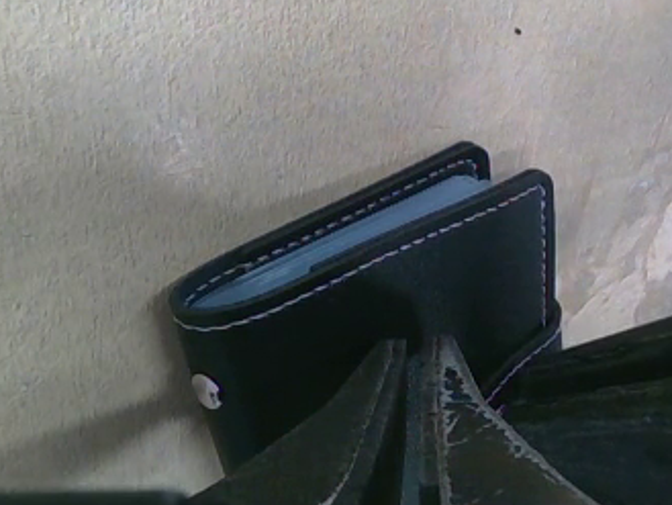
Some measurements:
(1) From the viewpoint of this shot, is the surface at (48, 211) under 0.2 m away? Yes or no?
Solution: yes
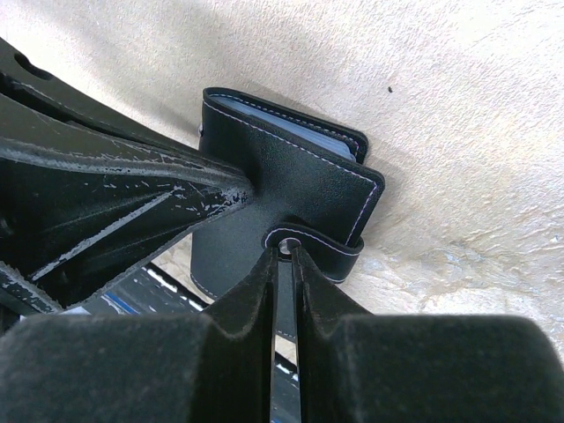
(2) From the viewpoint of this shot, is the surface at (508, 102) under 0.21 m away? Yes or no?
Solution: yes
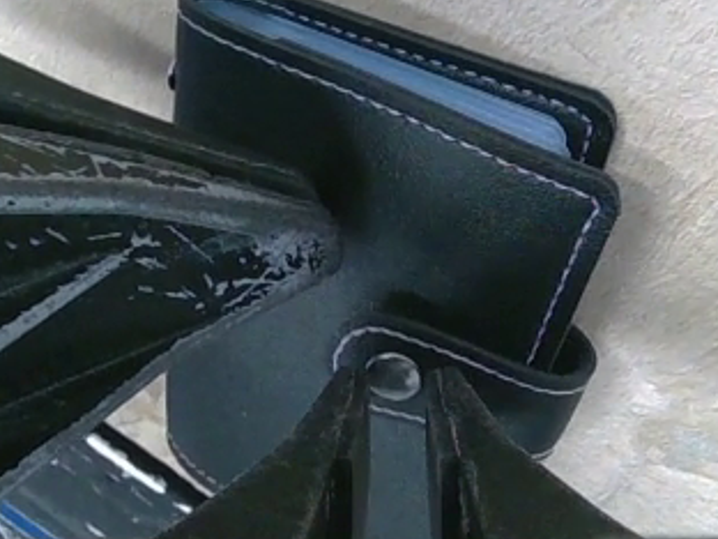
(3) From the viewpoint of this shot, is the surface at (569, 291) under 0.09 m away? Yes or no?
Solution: no
